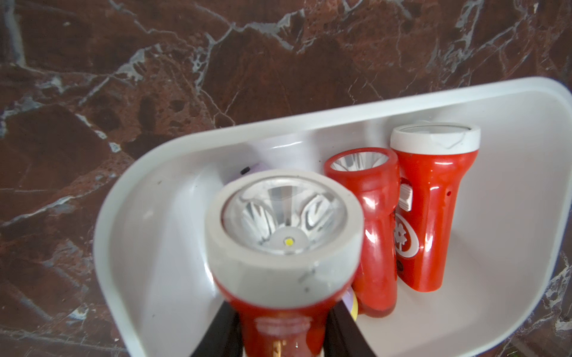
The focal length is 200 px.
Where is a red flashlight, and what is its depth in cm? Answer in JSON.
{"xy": [370, 176], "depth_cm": 11.4}
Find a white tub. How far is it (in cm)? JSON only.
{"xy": [513, 202], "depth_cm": 12.3}
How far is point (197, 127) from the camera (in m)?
0.130
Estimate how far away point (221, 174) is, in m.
0.137
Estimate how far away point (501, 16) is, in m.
0.153
